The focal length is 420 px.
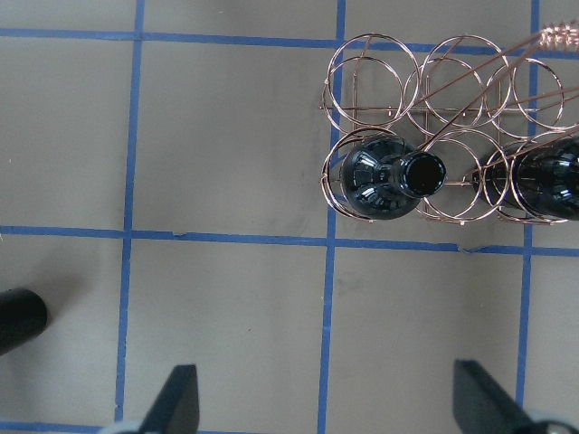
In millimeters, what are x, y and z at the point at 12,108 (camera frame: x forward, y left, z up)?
(499, 339, 127)

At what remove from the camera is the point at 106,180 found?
500 millimetres

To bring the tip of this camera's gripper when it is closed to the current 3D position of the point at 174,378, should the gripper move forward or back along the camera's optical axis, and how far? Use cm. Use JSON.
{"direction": "back", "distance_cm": 2.6}

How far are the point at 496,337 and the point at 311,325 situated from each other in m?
0.223

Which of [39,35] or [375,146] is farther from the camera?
[39,35]

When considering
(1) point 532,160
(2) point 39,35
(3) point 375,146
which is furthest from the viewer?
(2) point 39,35

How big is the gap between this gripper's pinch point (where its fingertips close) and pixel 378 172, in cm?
19.1

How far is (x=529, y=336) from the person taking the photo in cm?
50.3

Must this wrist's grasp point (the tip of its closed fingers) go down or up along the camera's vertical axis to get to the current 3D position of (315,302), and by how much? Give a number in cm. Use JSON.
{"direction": "down", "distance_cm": 4.6}

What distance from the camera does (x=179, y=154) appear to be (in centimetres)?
50.0

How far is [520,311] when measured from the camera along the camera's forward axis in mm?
502

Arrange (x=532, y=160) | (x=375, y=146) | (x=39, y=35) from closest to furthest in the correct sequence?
(x=375, y=146) → (x=532, y=160) → (x=39, y=35)

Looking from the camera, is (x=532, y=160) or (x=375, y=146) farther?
(x=532, y=160)

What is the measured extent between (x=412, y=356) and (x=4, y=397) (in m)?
0.496

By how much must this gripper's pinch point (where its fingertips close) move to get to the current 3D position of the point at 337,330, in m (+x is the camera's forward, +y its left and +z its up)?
(0.342, -0.041, -0.079)

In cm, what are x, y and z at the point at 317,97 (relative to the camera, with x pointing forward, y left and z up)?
(50.1, -2.8, 14.1)

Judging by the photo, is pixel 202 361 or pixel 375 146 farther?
pixel 202 361

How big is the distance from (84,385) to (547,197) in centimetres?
53.7

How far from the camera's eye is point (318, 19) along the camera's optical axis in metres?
0.500

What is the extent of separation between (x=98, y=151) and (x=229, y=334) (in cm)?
27.0

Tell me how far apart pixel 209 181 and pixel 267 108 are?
112 mm

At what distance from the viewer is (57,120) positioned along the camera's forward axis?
49.9 cm

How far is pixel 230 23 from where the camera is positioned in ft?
1.639

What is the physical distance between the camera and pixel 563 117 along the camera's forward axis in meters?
0.503

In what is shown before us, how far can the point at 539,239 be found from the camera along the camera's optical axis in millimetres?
502

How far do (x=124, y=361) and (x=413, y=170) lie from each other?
0.426 meters

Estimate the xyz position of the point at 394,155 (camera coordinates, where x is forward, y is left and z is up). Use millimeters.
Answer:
(317, -76, 44)
